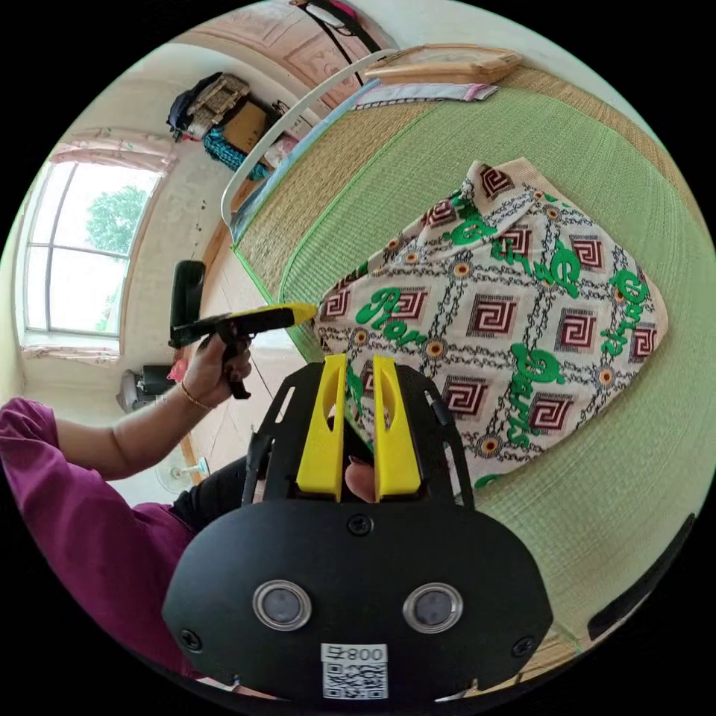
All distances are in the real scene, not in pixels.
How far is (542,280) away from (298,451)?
25.7 cm

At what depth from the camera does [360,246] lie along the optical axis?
10.86 inches

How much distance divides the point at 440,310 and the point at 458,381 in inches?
3.10

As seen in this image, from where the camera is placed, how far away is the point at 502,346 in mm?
186

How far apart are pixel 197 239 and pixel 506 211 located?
3044 mm

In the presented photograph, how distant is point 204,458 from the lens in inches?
72.91

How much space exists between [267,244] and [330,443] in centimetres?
50.3

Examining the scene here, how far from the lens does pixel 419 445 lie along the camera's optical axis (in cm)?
7.1

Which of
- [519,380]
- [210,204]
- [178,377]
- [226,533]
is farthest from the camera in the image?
[178,377]

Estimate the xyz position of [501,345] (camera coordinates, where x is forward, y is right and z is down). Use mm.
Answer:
(186, 143, -19)

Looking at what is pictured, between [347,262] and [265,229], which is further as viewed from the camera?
[265,229]

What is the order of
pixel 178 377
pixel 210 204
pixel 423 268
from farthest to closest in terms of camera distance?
pixel 178 377 > pixel 210 204 > pixel 423 268

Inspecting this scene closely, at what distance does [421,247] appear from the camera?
22.3 cm

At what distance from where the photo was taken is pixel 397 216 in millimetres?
248

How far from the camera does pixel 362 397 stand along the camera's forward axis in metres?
0.25

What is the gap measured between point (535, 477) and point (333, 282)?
362mm

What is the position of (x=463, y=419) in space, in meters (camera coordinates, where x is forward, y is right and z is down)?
(0.201, 0.107, 0.058)

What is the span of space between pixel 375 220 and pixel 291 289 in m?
0.18

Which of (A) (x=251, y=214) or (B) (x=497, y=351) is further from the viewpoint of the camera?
(A) (x=251, y=214)

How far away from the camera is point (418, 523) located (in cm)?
4.4

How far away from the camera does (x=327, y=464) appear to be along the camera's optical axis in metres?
0.07

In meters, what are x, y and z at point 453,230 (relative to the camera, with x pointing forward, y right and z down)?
(0.203, 0.108, -0.158)
